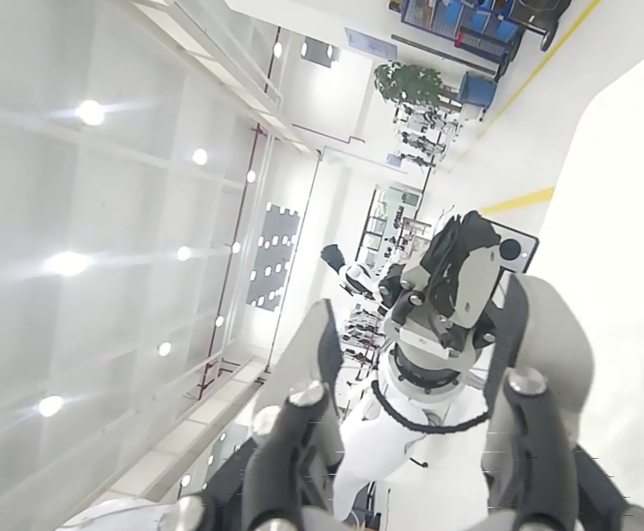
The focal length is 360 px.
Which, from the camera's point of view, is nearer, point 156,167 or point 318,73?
point 156,167

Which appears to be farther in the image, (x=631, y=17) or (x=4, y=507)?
(x=4, y=507)

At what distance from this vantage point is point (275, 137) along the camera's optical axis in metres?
7.931

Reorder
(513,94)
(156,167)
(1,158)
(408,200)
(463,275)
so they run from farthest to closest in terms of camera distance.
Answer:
(408,200) → (156,167) → (1,158) → (513,94) → (463,275)

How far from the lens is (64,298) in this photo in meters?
4.945

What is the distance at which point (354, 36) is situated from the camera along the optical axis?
4871mm

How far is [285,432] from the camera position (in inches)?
3.21

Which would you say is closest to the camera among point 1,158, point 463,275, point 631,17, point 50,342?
point 463,275

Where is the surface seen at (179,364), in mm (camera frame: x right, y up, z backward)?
(-2344, -1777, -6793)

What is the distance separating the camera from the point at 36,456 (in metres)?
4.818

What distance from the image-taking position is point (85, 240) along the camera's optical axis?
5114mm

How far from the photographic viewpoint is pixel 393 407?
0.871 feet

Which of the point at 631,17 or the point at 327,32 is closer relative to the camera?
the point at 631,17

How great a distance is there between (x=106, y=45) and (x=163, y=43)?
2.882 ft

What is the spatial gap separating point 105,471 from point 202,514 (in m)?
6.848

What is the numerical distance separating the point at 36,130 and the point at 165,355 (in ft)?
11.224

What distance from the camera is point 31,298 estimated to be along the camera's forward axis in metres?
4.648

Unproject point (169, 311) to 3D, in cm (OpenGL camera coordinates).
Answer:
(-229.3, -79.1, -637.2)

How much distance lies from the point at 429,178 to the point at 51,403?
6446 millimetres

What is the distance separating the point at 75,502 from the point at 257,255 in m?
4.596

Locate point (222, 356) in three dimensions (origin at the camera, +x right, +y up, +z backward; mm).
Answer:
(-1926, -1950, -7910)

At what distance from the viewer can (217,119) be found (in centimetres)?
691.3

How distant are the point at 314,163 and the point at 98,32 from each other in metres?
3.497
